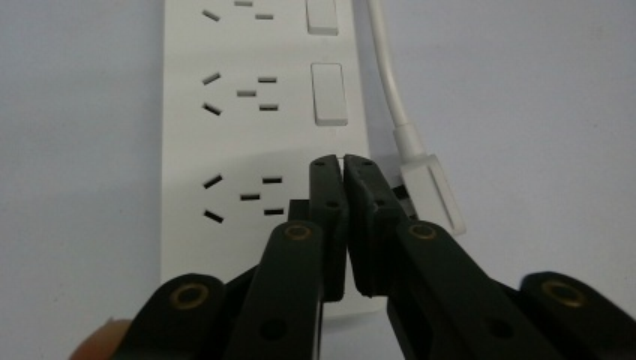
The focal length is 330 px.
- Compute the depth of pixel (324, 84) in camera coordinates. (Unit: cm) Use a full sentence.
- The camera sees pixel (324, 84) at a depth of 14.4 cm.
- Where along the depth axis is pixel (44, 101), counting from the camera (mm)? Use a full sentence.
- The camera is separated from pixel (44, 101) by 147 mm.
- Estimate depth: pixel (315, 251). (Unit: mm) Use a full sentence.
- Pixel (315, 251) is at a depth of 67 mm.
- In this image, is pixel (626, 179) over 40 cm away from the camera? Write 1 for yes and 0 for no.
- 0
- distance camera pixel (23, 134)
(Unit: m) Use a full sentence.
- Pixel (23, 134) lies at roughly 0.143 m from the camera.
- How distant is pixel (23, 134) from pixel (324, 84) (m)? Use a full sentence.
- A straight line from pixel (324, 84) to pixel (23, 134) would be 0.135 m long.
